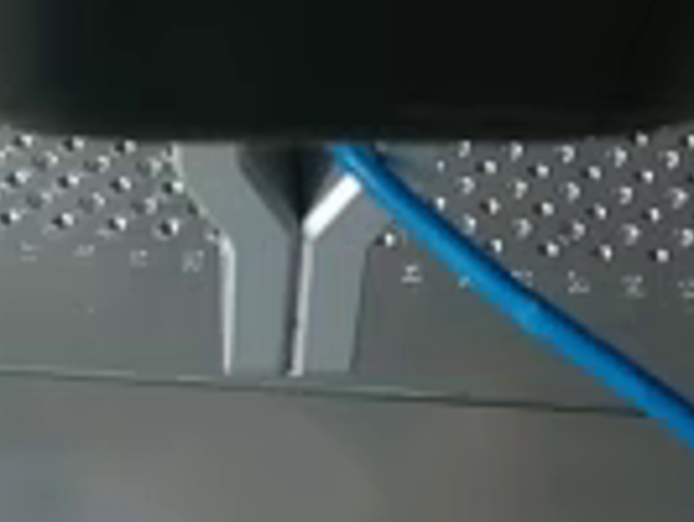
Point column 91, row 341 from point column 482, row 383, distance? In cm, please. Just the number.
13.6
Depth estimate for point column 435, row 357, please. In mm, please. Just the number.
558
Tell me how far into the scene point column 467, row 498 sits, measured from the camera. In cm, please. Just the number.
52.1
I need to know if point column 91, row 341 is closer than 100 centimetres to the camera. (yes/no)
Yes
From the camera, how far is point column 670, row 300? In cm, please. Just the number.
58.6
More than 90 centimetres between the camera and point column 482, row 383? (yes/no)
No
